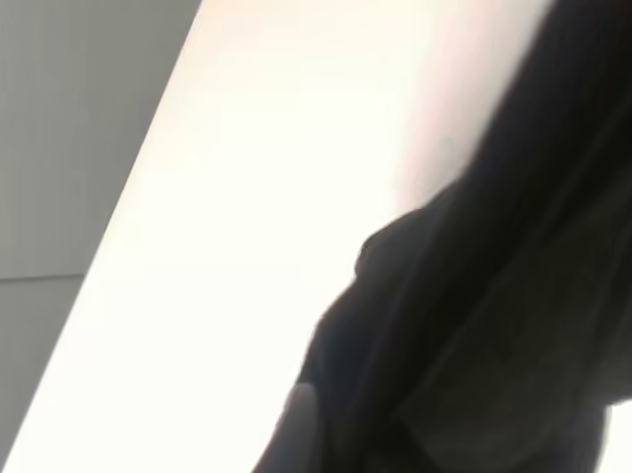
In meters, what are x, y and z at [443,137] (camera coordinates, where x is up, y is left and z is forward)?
(0.052, -0.066, 0.390)

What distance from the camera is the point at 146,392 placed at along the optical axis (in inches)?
19.25

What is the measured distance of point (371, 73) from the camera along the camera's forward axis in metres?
0.411

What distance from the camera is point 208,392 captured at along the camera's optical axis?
18.31 inches

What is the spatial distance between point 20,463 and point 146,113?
29.8 cm

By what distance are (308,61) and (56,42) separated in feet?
0.743

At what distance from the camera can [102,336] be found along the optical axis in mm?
509

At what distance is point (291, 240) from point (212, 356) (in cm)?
9.3

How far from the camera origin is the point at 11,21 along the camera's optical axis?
0.527 metres

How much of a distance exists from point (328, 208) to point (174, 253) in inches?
4.57

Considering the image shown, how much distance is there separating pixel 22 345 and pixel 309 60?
384 mm

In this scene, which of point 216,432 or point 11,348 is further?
point 11,348

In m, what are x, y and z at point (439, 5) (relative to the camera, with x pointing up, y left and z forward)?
(0.121, -0.065, 0.392)

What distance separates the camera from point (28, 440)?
544mm

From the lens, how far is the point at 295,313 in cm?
43.4

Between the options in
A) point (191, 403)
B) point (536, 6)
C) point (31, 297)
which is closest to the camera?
point (536, 6)

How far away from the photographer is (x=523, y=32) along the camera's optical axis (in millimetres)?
370

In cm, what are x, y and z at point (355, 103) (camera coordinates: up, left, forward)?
(7.5, -2.2, 41.5)

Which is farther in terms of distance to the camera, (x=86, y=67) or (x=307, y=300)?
(x=86, y=67)

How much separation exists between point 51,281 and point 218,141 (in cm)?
26.8

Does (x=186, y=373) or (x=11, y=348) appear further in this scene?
(x=11, y=348)

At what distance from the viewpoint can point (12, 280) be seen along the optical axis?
0.608 metres

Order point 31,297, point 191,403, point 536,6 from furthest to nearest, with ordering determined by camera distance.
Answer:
1. point 31,297
2. point 191,403
3. point 536,6
